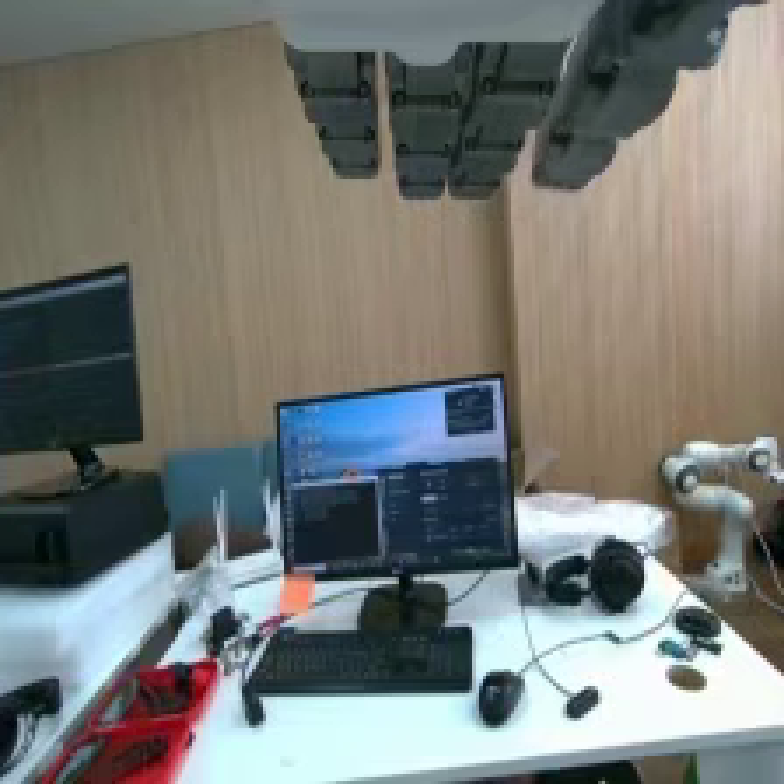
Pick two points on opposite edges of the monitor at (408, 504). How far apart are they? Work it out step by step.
Physical size ≈ 52.2 cm
Edges: (284, 515), (511, 496)
Apparent size = sqrt((511 - 284)^2 + (515 - 496)^2) = 228 px
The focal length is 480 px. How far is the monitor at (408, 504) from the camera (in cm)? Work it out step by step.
Depth = focal length * physical size / apparent size = 480 * 52.2 / 228 = 109.9 cm
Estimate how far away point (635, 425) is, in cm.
259.2
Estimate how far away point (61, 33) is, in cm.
245.3
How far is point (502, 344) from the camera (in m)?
2.846
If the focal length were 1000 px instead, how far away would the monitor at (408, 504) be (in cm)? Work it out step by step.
Depth = focal length * physical size / apparent size = 1000 * 52.2 / 228 = 228.9 cm
